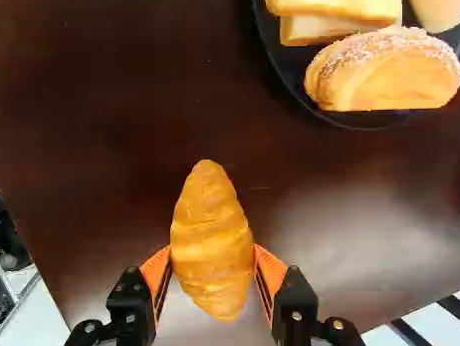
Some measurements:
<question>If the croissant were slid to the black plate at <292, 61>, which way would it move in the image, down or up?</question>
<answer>up</answer>
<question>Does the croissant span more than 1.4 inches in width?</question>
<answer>Yes</answer>
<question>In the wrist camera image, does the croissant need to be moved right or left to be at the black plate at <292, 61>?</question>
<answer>right</answer>
